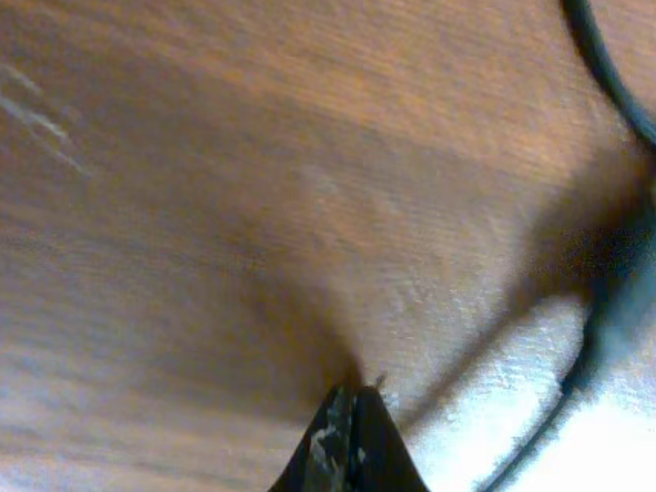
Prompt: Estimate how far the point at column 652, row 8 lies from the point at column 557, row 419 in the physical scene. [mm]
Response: ~84 mm

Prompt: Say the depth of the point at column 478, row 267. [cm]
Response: ~9.5 cm

